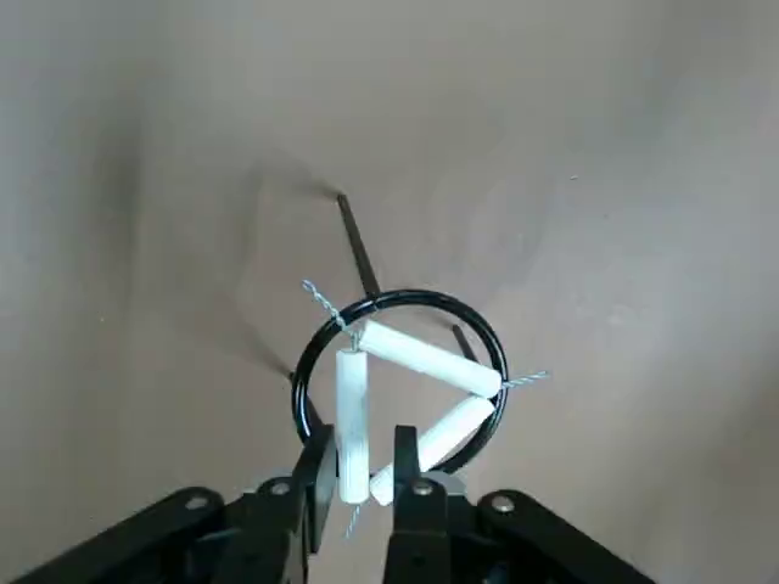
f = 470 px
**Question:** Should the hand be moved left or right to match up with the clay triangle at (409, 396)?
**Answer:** Right.

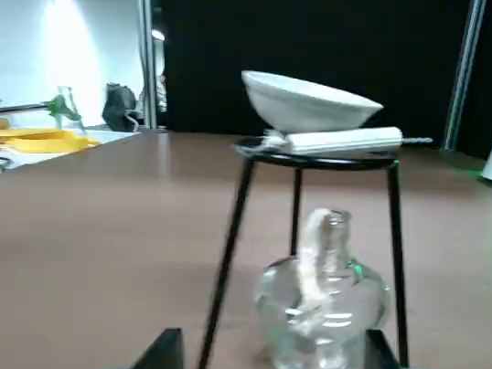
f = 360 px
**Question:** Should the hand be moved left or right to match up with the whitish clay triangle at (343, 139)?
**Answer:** Right.

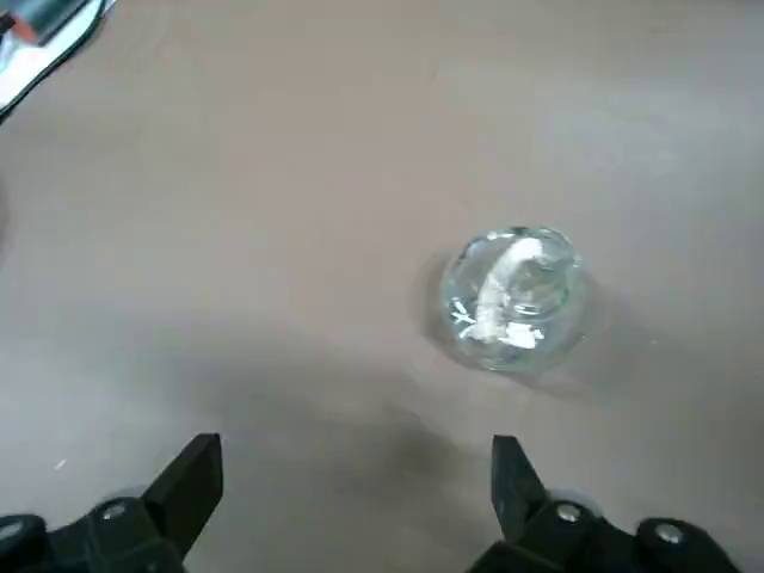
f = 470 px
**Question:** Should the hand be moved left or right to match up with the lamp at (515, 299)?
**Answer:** Right.

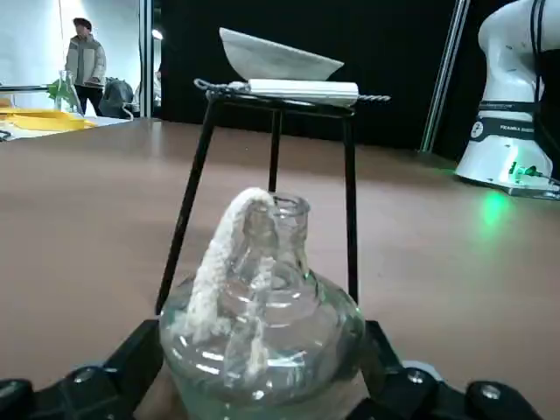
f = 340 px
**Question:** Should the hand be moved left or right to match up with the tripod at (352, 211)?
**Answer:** Right.

